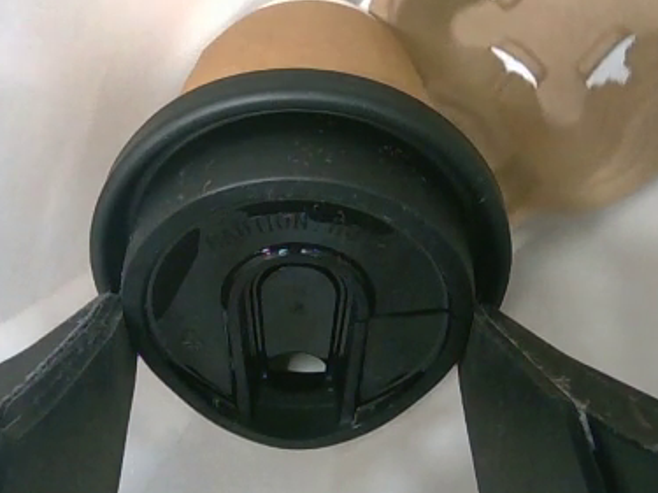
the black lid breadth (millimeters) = 79
